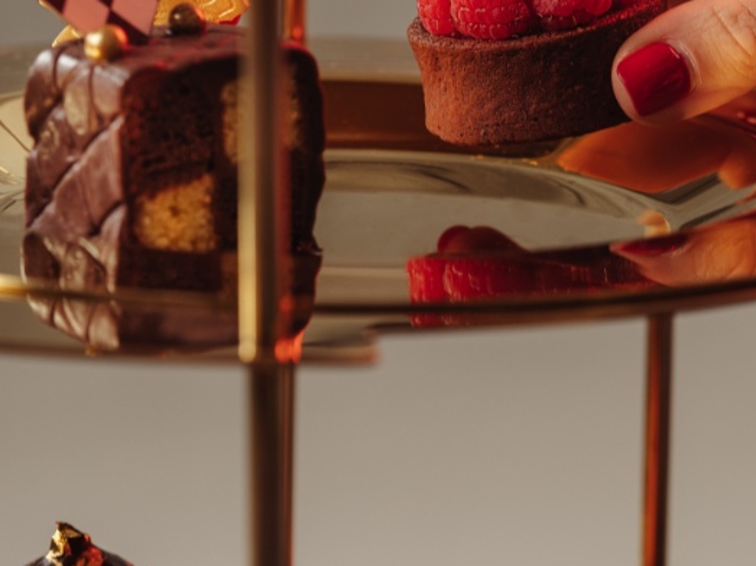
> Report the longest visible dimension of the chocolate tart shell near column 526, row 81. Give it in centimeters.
4.5 cm
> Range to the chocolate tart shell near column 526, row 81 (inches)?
20.8 in
